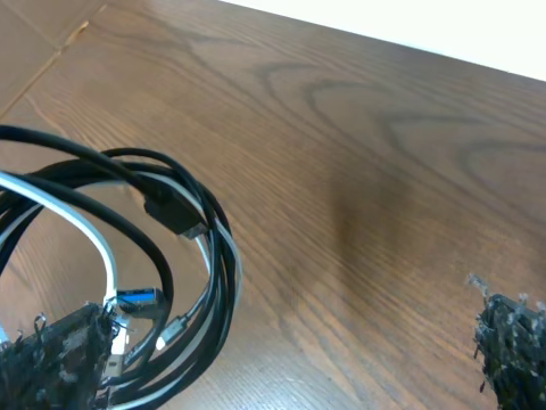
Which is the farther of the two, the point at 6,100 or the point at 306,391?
the point at 6,100

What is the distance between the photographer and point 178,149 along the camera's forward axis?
0.524 metres

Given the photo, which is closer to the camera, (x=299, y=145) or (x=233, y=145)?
(x=299, y=145)

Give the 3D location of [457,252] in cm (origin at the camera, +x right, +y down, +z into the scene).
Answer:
(16.5, 4.2, 32.2)

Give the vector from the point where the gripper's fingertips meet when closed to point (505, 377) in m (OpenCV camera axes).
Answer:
(0.051, 0.005, -0.012)

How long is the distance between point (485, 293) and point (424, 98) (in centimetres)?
21.6

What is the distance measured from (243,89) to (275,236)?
234 mm

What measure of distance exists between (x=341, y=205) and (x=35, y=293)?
1.433 ft

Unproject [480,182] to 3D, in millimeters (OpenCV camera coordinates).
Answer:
(196, -21, 339)

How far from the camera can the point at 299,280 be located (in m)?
0.371

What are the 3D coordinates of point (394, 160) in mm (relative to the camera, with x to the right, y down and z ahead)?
(128, -47, 384)

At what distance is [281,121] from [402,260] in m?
0.231

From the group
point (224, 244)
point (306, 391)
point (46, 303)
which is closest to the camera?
point (224, 244)

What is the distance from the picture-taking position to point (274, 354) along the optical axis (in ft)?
1.148

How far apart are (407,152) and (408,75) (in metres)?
0.103

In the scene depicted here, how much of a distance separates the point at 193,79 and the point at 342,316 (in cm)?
42.5

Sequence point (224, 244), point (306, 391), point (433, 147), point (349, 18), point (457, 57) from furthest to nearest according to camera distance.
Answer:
point (349, 18) > point (457, 57) > point (433, 147) > point (306, 391) > point (224, 244)

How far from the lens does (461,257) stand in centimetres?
31.9

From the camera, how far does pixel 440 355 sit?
0.968 feet

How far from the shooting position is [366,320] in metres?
0.329

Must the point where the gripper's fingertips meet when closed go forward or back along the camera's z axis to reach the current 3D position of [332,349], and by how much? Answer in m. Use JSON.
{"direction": "forward", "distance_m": 0.236}

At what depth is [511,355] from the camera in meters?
0.080

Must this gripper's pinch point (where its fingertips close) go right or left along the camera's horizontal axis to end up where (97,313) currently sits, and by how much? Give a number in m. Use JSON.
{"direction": "left", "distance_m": 0.047}

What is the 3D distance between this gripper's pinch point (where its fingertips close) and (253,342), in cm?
28.8

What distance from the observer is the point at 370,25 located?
45.4cm

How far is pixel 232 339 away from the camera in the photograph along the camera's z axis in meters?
0.374

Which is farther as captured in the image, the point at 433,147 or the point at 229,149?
the point at 229,149
